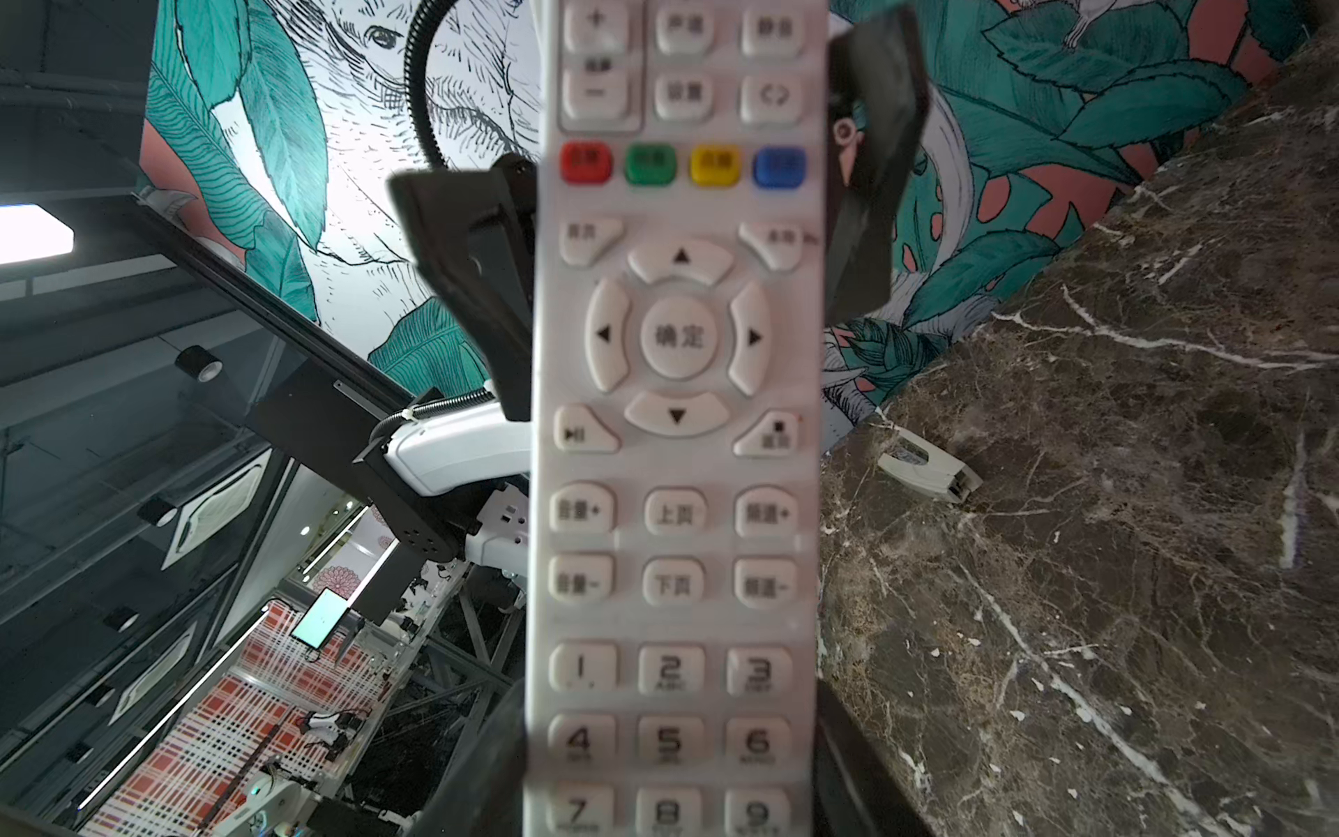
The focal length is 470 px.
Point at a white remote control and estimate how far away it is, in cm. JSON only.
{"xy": [685, 91], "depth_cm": 7.5}
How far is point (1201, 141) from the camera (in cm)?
45.6
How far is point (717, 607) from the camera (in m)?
0.074
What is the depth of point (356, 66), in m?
0.550
